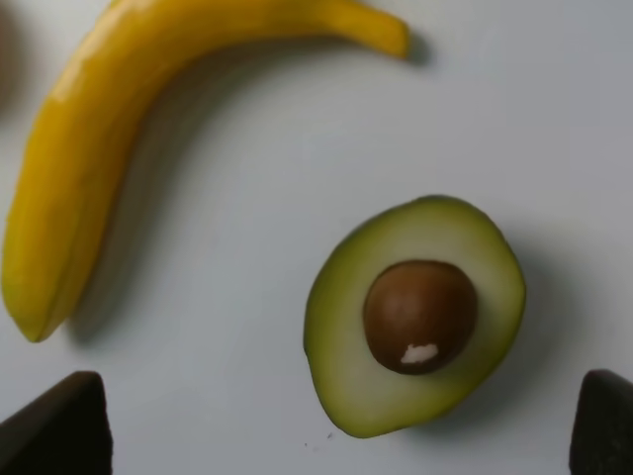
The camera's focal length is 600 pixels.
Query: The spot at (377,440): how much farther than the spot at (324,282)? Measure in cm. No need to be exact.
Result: 4
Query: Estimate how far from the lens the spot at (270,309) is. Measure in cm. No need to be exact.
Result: 25
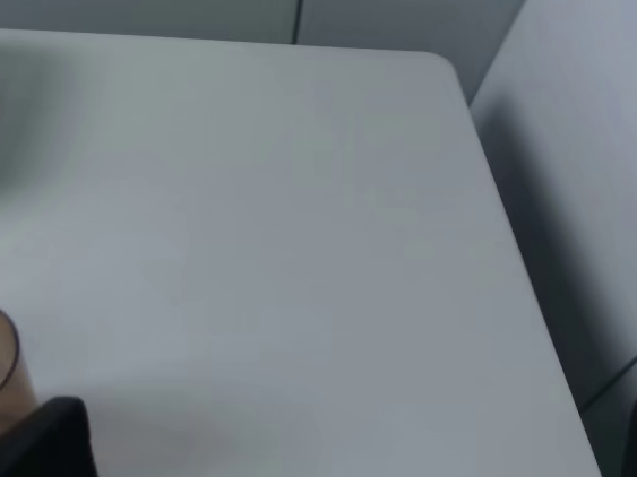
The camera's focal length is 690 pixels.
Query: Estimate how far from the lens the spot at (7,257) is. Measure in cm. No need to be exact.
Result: 48
